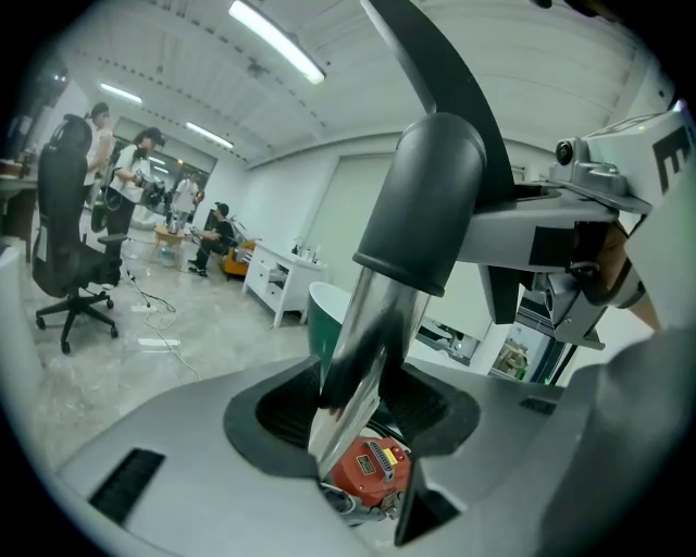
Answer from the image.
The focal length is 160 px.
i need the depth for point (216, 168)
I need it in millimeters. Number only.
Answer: 3367
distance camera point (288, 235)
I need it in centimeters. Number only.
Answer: 253.1
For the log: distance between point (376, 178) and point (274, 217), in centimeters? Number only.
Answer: 198.9
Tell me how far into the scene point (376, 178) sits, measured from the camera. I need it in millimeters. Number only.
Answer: 2023
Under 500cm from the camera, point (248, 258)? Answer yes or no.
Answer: yes
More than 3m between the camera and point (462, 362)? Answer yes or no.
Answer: no
